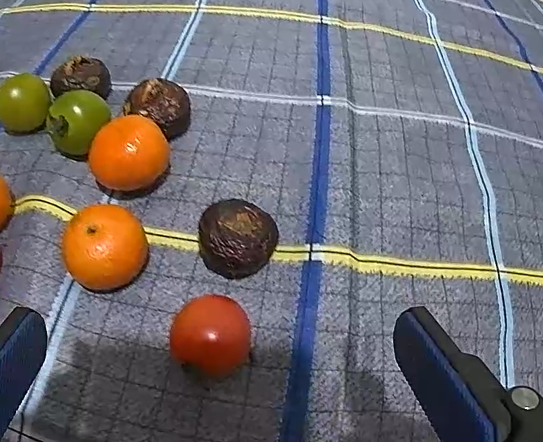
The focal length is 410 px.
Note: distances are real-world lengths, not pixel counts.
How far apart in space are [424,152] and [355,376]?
0.140 metres

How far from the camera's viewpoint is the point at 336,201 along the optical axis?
208 mm

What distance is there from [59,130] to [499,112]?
0.964 ft

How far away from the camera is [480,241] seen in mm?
203

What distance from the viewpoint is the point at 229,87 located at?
10.08 inches

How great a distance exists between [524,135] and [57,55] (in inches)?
14.09

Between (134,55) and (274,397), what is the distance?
0.246m

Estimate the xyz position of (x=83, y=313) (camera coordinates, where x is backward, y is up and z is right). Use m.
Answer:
(-0.165, -0.042, -0.081)

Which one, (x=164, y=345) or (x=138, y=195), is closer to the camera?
(x=164, y=345)

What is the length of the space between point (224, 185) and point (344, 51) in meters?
0.156

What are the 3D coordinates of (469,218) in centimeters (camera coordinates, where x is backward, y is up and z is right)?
(-21.1, 0.0, 11.0)

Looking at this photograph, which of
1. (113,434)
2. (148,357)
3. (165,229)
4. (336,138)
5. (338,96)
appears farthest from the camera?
(338,96)

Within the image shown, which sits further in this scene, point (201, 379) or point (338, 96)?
point (338, 96)

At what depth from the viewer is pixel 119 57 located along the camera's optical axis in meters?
0.270

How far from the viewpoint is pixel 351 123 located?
9.55 inches

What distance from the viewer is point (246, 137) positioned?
0.758ft

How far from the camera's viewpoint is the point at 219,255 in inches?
6.62

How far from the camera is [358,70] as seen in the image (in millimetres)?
277

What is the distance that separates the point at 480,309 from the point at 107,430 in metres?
0.173

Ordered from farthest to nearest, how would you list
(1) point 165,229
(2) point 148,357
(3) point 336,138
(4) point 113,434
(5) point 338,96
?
(5) point 338,96 > (3) point 336,138 > (1) point 165,229 > (2) point 148,357 > (4) point 113,434

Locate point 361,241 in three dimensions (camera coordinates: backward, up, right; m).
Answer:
(-0.199, -0.010, 0.044)

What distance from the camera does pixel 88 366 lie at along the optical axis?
15.2cm

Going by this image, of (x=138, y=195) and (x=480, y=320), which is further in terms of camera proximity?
(x=138, y=195)
